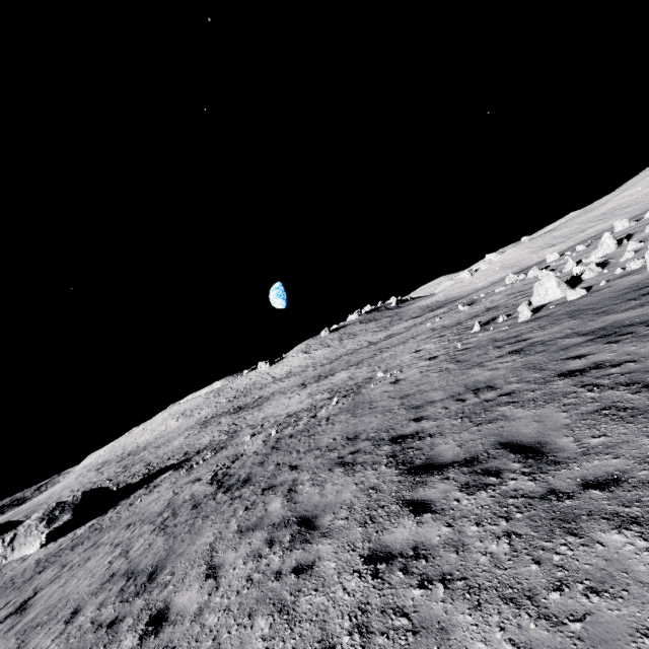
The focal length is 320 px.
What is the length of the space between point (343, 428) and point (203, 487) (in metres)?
6.72

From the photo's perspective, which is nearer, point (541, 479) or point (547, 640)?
point (547, 640)

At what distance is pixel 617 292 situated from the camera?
11961 mm

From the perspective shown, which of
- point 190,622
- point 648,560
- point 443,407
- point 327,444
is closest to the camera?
point 648,560

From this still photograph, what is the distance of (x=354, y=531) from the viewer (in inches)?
203

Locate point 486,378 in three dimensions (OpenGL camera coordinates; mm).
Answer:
(4770, -1600, -9570)

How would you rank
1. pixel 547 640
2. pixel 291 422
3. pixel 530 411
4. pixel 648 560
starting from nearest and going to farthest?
pixel 547 640
pixel 648 560
pixel 530 411
pixel 291 422

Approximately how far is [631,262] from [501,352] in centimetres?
852

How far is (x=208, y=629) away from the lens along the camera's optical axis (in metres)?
4.52

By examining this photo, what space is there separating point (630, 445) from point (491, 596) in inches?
108

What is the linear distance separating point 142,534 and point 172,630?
757 cm

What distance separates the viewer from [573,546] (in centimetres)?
316

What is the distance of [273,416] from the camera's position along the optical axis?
27.0 metres

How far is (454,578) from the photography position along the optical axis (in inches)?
135

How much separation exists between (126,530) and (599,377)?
16193 mm

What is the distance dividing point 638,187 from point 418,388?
9619 centimetres

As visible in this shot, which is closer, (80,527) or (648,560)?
(648,560)

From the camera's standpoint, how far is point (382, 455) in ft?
25.0

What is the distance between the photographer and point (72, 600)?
8055 millimetres

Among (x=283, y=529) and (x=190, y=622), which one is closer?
(x=190, y=622)

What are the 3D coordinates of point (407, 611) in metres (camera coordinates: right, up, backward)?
(0.85, -2.94, -3.32)

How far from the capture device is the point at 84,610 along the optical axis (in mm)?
7117

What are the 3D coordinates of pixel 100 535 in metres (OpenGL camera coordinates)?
(-10.02, -9.47, -14.54)
